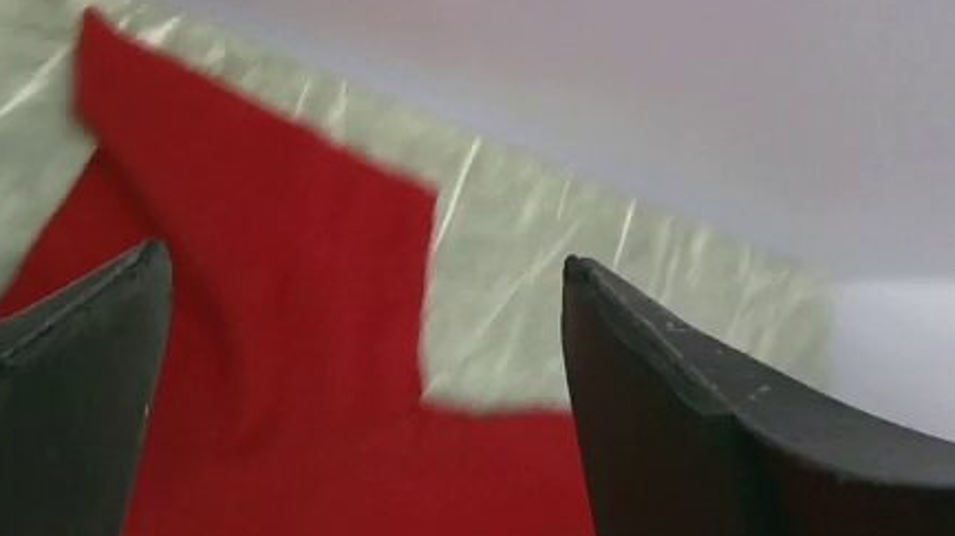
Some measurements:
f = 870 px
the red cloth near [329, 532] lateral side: Left
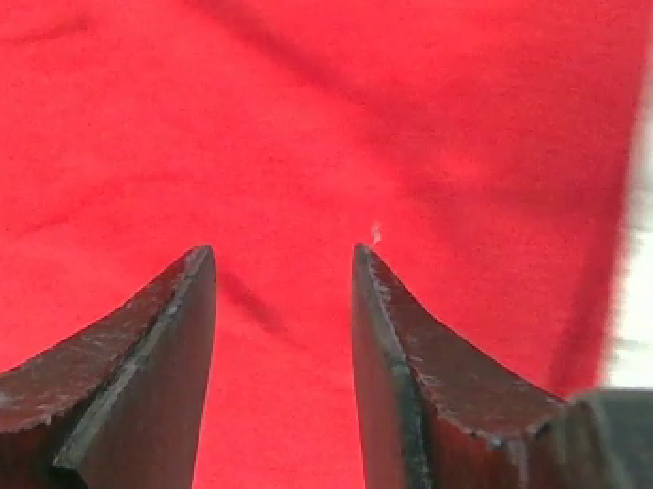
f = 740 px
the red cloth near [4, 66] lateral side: Left
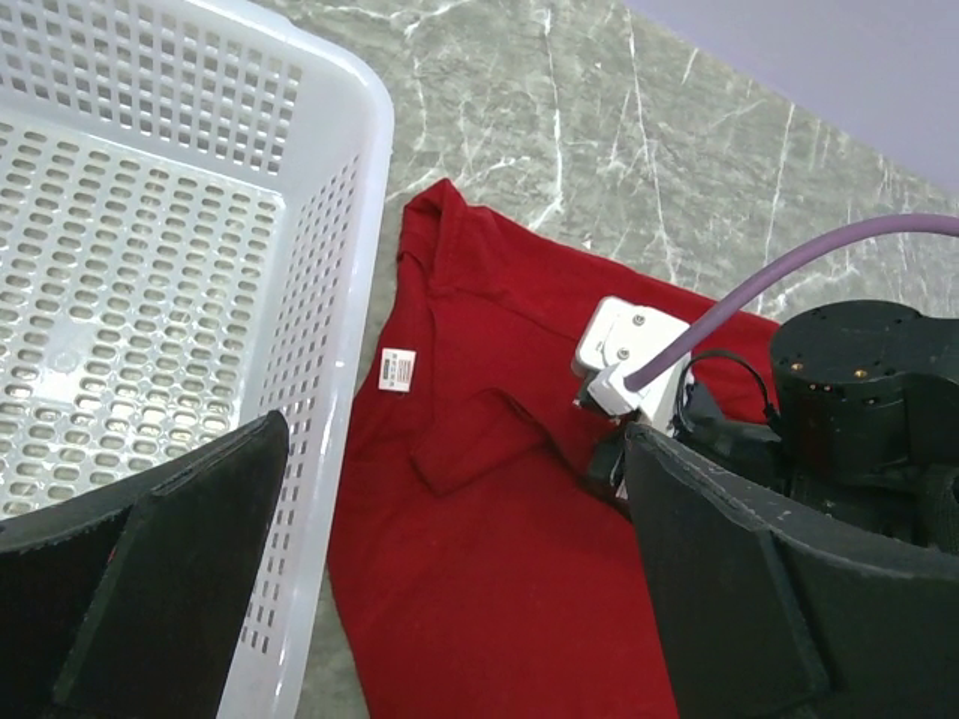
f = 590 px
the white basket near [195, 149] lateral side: Left
